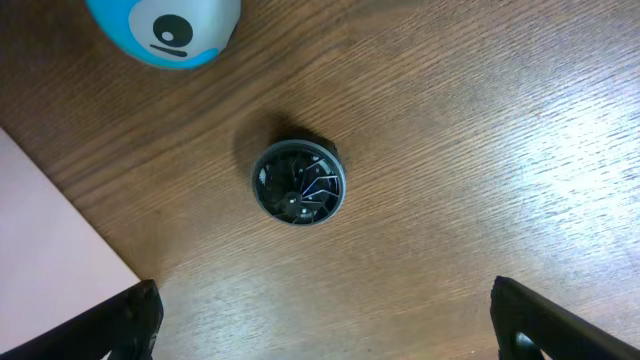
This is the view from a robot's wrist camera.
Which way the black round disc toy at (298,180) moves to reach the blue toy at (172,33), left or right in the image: left.
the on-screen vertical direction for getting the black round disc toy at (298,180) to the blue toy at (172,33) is up
